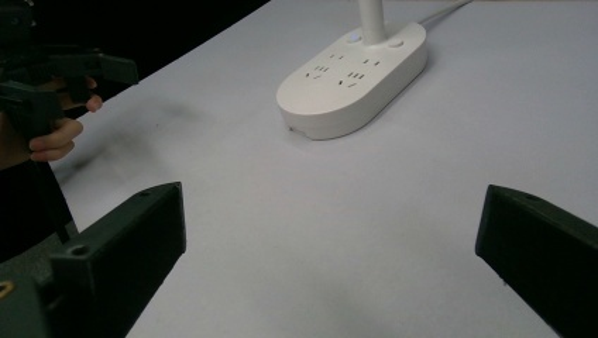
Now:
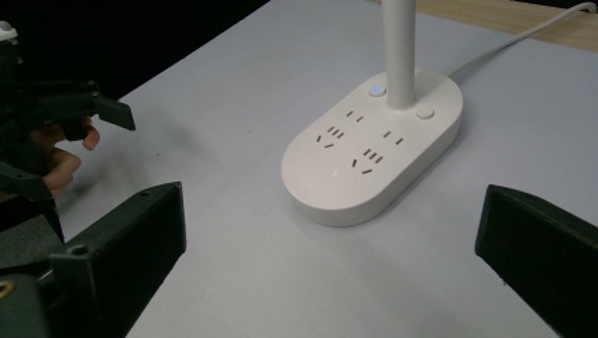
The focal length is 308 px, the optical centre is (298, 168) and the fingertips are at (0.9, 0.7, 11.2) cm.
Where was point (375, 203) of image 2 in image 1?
[363, 108]
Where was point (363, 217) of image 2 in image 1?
[353, 123]
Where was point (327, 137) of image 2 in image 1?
[315, 72]
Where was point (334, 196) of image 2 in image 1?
[325, 104]
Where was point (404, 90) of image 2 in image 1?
[376, 27]
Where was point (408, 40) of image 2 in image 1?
out of view
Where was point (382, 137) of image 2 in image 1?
[362, 63]
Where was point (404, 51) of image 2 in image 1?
out of view
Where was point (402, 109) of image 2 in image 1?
[376, 43]
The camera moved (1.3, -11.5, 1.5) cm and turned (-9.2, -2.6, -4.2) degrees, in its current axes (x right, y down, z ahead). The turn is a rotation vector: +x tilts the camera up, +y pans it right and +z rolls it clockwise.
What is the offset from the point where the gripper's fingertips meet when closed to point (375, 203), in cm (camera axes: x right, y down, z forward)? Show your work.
Same point in image 1: (363, 108)
Lens distortion: small
Corrected for the turn = (363, 108) rotated by (9.2, 2.6, 4.2) degrees = (387, 59)
Disparity in y = 59 - 203 = -144 px
Pixels from centre = 59 - 168 = -109 px
Depth = (focal length * move down - pixels from centre * move ahead) / disparity = (308 * (-11.5) - (-109) * 1.5) / (-144) = (-3542 - (-163.5)) / (-144) = -3378.5 / (-144) = 23.5 cm
Right of the camera = (x - centre x) * depth / focal length = (375 - 298) * 23.5 / 308 = 5.9 cm
Down from the camera = (y - centre y) * depth / focal length = (203 - 168) * 23.5 / 308 = 2.7 cm
From the fingertips = (right, down, depth) - fingertips = (5.9, 2.7, 23.5) - (0.9, 0.7, 11.2) = (5.0, 2.0, 12.3) cm
Between the fingers? no
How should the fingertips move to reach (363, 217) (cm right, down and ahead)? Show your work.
Same point in image 1: (353, 123)
Lens distortion: small
Corrected for the turn = (353, 123) rotated by (9.2, 2.6, 4.2) degrees = (375, 75)
Disparity in y = 75 - 217 = -142 px
Pixels from centre = 75 - 168 = -93 px
Depth = (focal length * move down - pixels from centre * move ahead) / disparity = (308 * (-11.5) - (-93) * 1.5) / (-142) = (-3542 - (-139.5)) / (-142) = -3402.5 / (-142) = 24.0 cm
Right of the camera = (x - centre x) * depth / focal length = (363 - 298) * 24.0 / 308 = 5.1 cm
Down from the camera = (y - centre y) * depth / focal length = (217 - 168) * 24.0 / 308 = 3.8 cm
From the fingertips = (right, down, depth) - fingertips = (5.1, 3.8, 24.0) - (0.9, 0.7, 11.2) = (4.2, 3.1, 12.8) cm
Between the fingers? no
